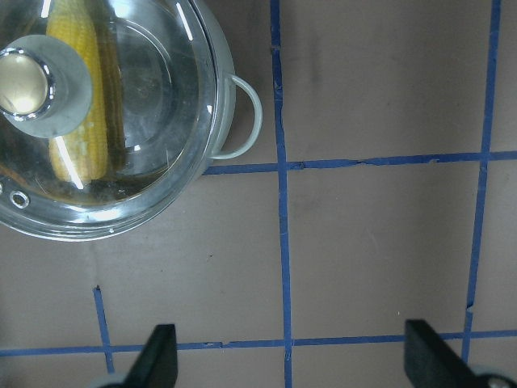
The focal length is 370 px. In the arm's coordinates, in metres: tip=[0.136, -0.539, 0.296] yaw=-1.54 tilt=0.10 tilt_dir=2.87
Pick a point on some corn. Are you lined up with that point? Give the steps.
Corn: at (70, 24)
Going straight down, the gripper lands at: (277, 197)
Gap right in the picture ~ -0.183 m
Gap up in the picture ~ 0.178 m
Picture right, in the arm's axes = (cos(yaw), sin(yaw)) = (cos(-1.54), sin(-1.54)) = (0.031, -1.000)
Picture up, in the arm's axes = (-sin(yaw), cos(yaw)) = (1.000, 0.031)
Move = gap right * picture right + gap up * picture up = -0.183 * (0.031, -1.000) + 0.178 * (1.000, 0.031) = (0.172, 0.189) m
Target = tip + move = (0.136, -0.539) + (0.172, 0.189) = (0.308, -0.350) m
Distance to move = sqrt(0.172**2 + 0.189**2) = 0.256 m
Lined up (within 0.02 m)? 0.256 >= 0.02, so no
